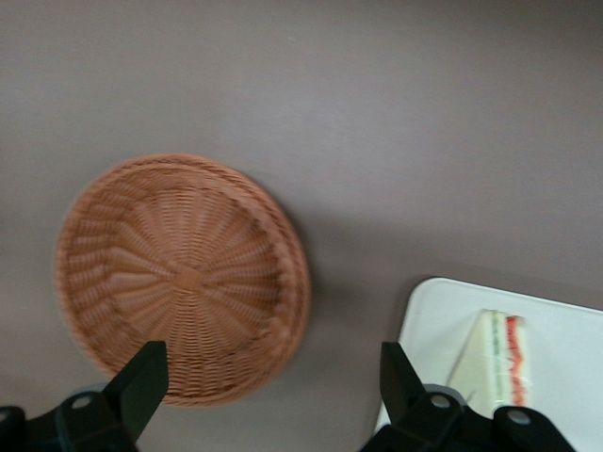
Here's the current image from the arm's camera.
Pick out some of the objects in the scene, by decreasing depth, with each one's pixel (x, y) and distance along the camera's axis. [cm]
round wicker basket: [186, 251]; 43.6 cm
white tray: [564, 342]; 43.2 cm

